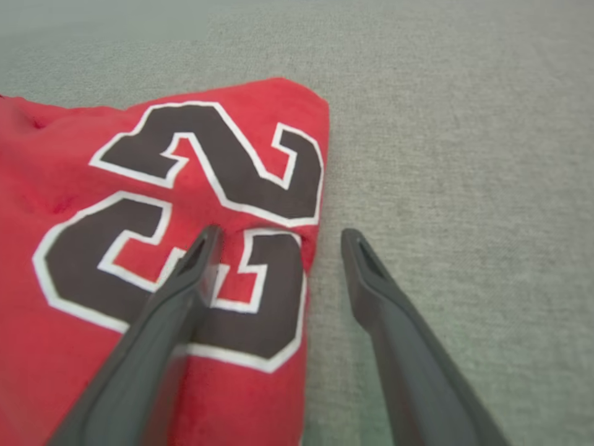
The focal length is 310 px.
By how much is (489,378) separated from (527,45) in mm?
205

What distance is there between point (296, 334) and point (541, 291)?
8.2 centimetres

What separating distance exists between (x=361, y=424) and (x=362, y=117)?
128mm

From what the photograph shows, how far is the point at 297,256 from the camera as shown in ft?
0.311

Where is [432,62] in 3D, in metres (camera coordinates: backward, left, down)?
(-0.178, -0.080, -0.095)

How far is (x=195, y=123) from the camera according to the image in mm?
112

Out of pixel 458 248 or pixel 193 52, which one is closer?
pixel 458 248

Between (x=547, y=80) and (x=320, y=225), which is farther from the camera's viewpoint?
(x=547, y=80)

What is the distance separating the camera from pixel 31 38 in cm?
27.3

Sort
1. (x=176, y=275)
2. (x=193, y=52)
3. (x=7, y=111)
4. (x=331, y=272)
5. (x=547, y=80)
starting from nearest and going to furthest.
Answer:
(x=176, y=275), (x=331, y=272), (x=7, y=111), (x=547, y=80), (x=193, y=52)

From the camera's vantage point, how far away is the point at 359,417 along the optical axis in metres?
0.085

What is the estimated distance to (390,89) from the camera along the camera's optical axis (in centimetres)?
16.2

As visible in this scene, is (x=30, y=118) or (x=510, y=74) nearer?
(x=30, y=118)

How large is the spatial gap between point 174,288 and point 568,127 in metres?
0.181

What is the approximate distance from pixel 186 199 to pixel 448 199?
3.89 inches

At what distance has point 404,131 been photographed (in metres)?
0.143

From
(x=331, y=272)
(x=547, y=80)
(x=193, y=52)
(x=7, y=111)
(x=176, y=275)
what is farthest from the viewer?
(x=193, y=52)

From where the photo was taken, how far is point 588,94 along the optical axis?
6.08 inches

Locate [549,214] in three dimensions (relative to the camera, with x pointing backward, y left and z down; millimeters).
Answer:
(-114, -95, -3)

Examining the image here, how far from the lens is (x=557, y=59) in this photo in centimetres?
17.6

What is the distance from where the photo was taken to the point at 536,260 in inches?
4.14

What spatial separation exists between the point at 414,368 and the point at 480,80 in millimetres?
165

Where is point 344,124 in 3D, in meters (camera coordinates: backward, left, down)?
(-0.148, -0.023, -0.049)
